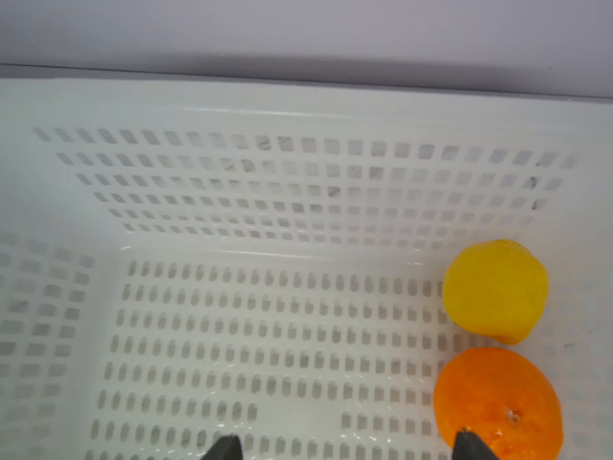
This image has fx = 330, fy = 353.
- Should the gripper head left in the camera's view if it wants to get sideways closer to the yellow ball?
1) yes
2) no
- 2
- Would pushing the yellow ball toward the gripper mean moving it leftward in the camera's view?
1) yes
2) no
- 1
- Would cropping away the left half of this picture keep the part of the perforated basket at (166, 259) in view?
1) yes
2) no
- 2
